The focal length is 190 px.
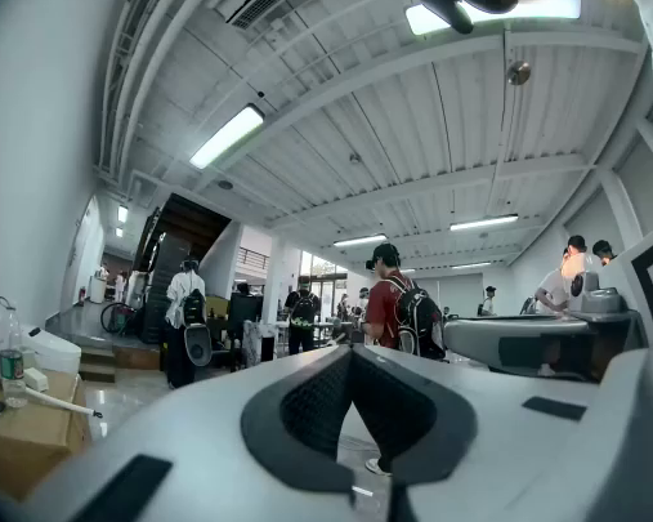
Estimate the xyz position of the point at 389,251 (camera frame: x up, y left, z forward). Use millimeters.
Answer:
(60, -424, 1260)

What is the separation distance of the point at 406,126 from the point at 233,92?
5.577ft

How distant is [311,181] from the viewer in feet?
8.800

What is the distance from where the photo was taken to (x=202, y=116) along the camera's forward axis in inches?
63.39

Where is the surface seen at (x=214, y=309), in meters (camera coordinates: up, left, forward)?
(-0.790, 1.809, 2.926)

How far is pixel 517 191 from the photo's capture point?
206.5 centimetres

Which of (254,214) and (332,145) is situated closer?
(332,145)

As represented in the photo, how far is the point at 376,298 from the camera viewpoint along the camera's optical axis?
114.4 centimetres

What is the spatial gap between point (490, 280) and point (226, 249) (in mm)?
6556

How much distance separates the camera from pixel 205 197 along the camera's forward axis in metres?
2.862

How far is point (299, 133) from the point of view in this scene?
1877 mm

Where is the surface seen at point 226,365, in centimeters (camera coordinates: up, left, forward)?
(-175.2, 171.3, 293.9)

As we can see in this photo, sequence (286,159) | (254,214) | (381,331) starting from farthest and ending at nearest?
(254,214) > (286,159) > (381,331)

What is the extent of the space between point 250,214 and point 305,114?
8.371 ft

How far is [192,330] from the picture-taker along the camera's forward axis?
1865 mm

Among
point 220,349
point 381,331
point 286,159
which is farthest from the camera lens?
point 220,349

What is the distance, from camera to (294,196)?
3.119 m

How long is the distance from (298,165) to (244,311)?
9.331 ft

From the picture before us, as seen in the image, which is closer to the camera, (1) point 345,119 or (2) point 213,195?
(1) point 345,119

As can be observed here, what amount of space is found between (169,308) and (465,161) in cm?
388.4

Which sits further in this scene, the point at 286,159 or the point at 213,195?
the point at 213,195

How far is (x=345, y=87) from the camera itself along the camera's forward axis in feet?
3.816

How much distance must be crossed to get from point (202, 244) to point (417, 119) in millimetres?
4390
